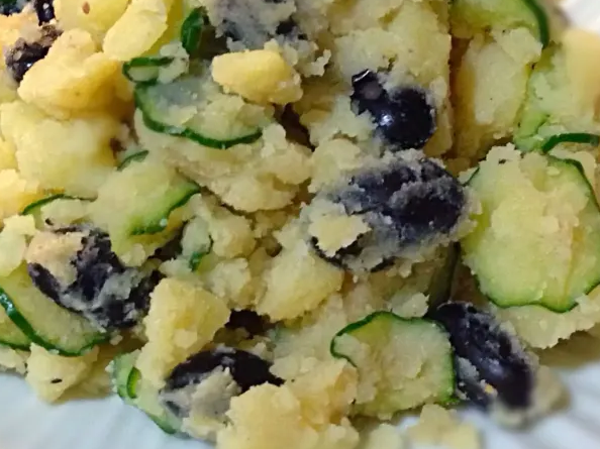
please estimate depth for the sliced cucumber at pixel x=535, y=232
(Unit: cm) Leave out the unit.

23.8

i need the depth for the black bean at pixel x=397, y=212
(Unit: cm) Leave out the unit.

23.5

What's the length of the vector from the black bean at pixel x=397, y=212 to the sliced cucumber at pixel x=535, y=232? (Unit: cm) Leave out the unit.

2.1

